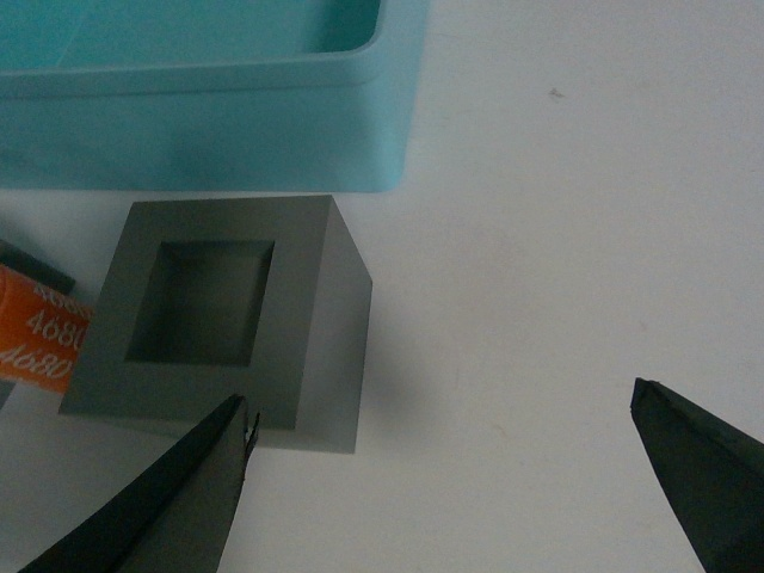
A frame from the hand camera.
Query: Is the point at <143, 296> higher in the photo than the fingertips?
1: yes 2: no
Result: 1
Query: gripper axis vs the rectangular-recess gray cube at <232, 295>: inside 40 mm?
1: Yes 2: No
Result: 2
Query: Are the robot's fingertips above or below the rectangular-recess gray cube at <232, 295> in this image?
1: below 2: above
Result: 1
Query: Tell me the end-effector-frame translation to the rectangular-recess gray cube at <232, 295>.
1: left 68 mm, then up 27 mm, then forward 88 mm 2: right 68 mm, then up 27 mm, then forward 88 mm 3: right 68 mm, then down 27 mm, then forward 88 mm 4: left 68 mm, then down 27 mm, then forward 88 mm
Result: 4
